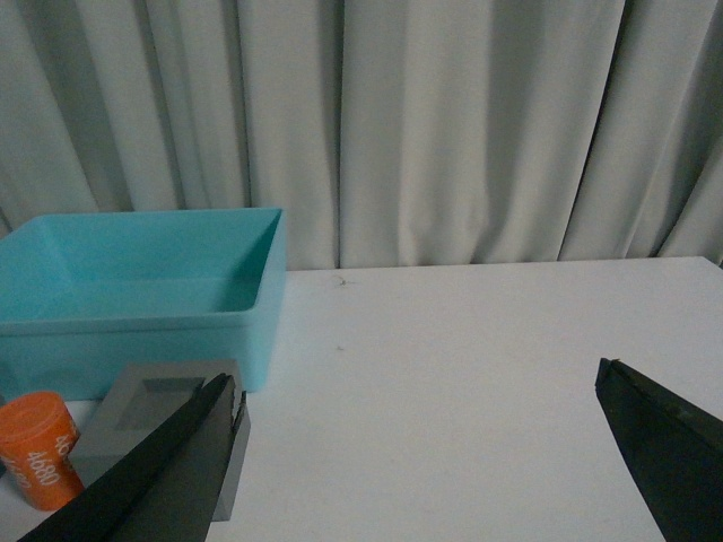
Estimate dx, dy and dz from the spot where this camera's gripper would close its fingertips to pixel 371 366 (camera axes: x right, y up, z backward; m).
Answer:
(0.002, -0.073, -0.377)

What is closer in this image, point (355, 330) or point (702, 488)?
point (702, 488)

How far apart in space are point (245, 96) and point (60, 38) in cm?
21.2

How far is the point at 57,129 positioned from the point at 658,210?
801mm

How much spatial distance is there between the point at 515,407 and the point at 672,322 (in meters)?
0.264

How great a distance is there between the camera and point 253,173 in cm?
56.3

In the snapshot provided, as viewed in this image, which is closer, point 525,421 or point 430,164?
point 525,421

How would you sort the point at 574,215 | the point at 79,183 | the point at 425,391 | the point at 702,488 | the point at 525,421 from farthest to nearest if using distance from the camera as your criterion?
1. the point at 574,215
2. the point at 79,183
3. the point at 425,391
4. the point at 525,421
5. the point at 702,488

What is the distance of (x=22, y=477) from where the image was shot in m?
0.323

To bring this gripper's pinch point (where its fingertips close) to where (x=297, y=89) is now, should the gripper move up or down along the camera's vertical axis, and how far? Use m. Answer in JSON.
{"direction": "up", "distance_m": 0.238}

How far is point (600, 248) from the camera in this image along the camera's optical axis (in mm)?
659

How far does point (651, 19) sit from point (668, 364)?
37.3 centimetres

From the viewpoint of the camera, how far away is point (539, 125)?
550 millimetres

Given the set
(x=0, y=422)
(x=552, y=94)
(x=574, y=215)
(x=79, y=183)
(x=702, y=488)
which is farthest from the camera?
(x=574, y=215)

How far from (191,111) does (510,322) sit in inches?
17.71

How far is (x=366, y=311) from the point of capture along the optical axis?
0.563 m

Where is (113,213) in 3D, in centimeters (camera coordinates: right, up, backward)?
(-32.2, 8.1, -57.8)

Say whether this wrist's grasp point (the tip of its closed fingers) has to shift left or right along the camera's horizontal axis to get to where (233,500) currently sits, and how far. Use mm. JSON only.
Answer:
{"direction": "left", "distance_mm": 108}

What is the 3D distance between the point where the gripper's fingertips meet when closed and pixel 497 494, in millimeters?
310

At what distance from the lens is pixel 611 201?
2.011ft

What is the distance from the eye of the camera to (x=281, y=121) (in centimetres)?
53.1

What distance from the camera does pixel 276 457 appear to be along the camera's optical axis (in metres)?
0.383

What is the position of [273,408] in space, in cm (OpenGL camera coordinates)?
(-8.4, -12.6, -42.9)

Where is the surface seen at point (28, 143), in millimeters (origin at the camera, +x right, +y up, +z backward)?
(-403, 160, -538)

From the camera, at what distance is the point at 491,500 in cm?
34.8

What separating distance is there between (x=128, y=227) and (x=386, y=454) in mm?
442
